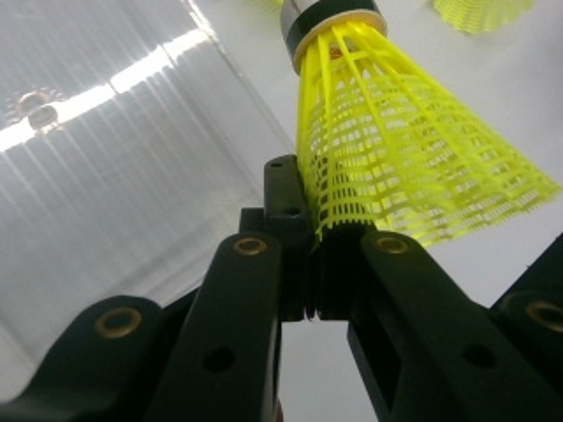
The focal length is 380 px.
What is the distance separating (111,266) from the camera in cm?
20.3

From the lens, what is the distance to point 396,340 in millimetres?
63

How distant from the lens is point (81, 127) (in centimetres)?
20.4

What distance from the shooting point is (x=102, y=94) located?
20.8 centimetres

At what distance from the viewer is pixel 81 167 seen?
20.3 centimetres

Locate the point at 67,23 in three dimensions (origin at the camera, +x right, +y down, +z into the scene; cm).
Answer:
(-11.7, -10.3, 20.6)

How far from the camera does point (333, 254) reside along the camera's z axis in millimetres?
87

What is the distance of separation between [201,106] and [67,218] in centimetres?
9.6

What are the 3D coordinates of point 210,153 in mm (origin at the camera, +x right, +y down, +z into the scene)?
(-42, -34, 223)

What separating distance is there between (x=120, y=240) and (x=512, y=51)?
31.8 cm

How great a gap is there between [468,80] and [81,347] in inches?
12.09

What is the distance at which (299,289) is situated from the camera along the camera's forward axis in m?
0.087

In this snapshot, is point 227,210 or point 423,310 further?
point 227,210

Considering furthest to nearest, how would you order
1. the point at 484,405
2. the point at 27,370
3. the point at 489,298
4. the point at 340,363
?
1. the point at 489,298
2. the point at 340,363
3. the point at 27,370
4. the point at 484,405

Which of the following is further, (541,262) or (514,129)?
(541,262)

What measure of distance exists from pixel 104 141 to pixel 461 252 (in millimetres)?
243

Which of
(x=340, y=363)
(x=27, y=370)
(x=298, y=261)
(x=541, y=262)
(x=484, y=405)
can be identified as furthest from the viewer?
(x=541, y=262)

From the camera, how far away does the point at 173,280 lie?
0.212m

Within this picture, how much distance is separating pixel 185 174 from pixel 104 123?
0.168ft

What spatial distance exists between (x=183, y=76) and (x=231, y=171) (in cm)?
6.2

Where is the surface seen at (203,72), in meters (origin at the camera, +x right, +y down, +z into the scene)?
(-0.046, -0.082, 0.225)

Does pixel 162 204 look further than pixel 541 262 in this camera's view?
No

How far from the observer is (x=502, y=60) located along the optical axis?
29.4cm
